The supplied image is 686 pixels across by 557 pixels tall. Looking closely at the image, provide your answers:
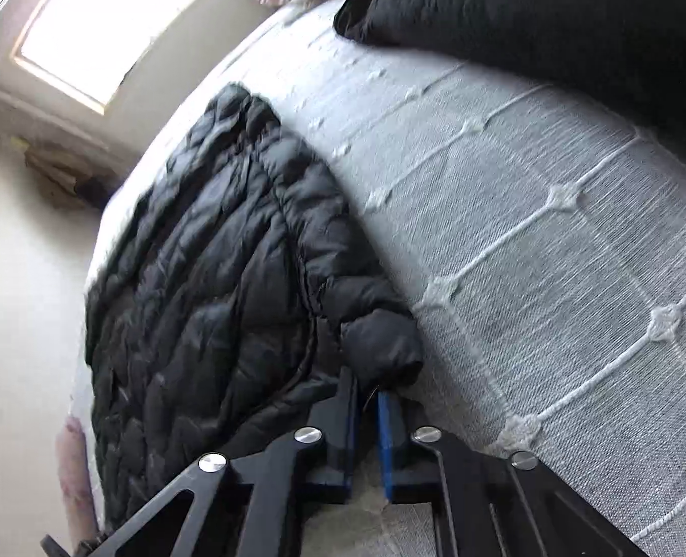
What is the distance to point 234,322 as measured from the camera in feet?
0.584

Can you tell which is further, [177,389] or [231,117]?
[231,117]

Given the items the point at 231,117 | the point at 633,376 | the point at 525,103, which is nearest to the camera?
the point at 633,376

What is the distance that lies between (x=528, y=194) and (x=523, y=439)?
0.114 m

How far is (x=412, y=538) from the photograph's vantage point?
10.2 cm

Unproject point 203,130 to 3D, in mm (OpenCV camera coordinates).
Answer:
(-221, -231, 419)

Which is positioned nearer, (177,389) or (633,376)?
(633,376)

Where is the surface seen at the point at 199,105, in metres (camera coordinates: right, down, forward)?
(-0.465, -0.548, 0.819)

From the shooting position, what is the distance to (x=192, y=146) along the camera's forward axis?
422 millimetres

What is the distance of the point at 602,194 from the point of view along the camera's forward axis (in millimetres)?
108

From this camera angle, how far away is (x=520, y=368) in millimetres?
110

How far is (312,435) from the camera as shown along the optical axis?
0.252 feet

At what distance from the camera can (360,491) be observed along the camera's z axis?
5.01 inches

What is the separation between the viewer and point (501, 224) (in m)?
0.137

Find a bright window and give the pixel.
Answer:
[115, 15]

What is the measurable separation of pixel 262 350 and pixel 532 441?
13.8cm

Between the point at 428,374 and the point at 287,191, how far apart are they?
0.153m

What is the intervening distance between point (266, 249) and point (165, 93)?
268.3 centimetres
